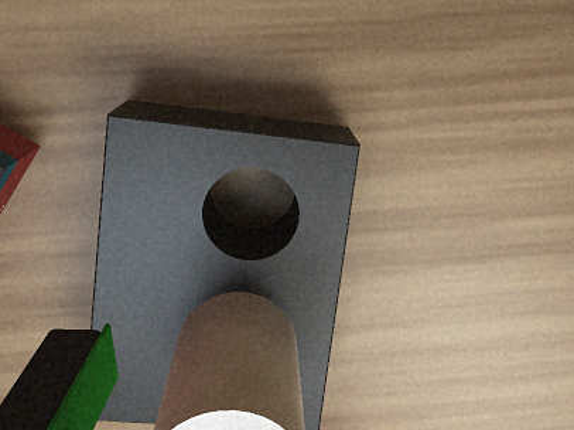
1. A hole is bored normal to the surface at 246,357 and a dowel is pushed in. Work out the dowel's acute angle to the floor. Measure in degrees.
0 deg
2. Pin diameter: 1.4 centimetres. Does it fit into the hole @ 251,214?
yes
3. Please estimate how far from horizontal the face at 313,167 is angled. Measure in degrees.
0 deg
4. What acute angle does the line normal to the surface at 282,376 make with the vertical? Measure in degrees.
90 deg
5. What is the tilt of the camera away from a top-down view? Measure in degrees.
16 deg
